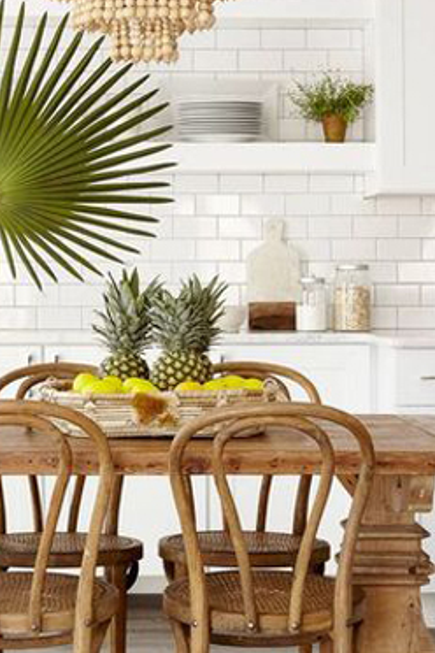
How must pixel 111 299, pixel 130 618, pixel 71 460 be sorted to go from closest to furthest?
pixel 71 460 → pixel 111 299 → pixel 130 618

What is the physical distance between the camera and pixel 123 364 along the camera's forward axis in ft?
13.1

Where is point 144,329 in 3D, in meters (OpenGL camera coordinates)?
(-0.18, -0.01, -4.03)

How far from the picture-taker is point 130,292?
399cm

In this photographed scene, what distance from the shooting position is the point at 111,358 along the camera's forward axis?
400 centimetres

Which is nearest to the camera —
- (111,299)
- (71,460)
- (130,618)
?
(71,460)

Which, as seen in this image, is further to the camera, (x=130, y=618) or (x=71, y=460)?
(x=130, y=618)

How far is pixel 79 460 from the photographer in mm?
3467

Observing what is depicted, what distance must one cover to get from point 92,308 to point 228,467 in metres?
3.27

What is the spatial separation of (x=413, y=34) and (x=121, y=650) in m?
3.08

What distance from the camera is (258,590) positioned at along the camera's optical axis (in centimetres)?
362

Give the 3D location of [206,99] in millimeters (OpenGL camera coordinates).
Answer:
(-46, 919, -6664)

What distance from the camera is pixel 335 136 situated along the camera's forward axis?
6651 mm

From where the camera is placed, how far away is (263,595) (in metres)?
3.56

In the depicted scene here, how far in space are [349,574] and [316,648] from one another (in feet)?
6.31

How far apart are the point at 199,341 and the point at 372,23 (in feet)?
9.41

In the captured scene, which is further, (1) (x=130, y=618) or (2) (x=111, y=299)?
(1) (x=130, y=618)

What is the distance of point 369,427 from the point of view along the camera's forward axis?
4096 mm

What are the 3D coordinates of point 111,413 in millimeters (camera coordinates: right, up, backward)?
(-242, -197, -3768)

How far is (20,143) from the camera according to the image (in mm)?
4341

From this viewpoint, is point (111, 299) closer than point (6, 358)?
Yes

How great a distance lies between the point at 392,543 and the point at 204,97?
10.9 ft

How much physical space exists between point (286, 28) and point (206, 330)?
3113mm
